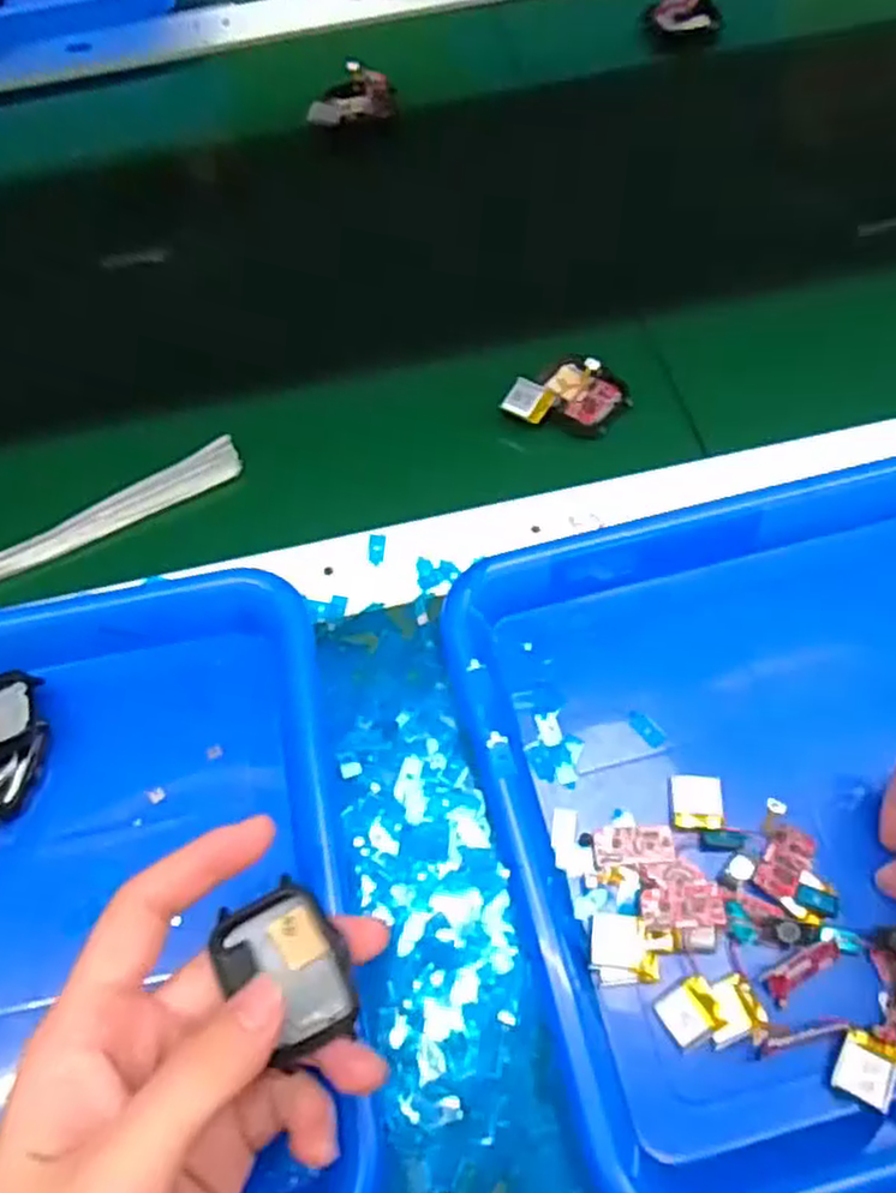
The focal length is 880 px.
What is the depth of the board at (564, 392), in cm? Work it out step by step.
Opposite edges: (514, 381), (629, 405)
Physical span ≈ 5.9 cm
Apparent span = √((629 - 514)² + (405 - 381)²) = 117 px
Distance from the camera = focal length · physical span / apparent span = 880 · 5.9 / 117 = 44.4 cm
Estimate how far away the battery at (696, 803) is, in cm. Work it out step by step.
Opposite edges: (696, 775), (696, 831)
Physical span ≈ 2.2 cm
Apparent span = 831 - 775 = 56 px
Distance from the camera = focal length · physical span / apparent span = 880 · 2.2 / 56 = 34.6 cm
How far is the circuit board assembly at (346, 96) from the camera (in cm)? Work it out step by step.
Opposite edges: (307, 109), (395, 109)
Physical span ≈ 5.5 cm
Apparent span = 395 - 307 = 88 px
Distance from the camera = focal length · physical span / apparent span = 880 · 5.5 / 88 = 55.0 cm
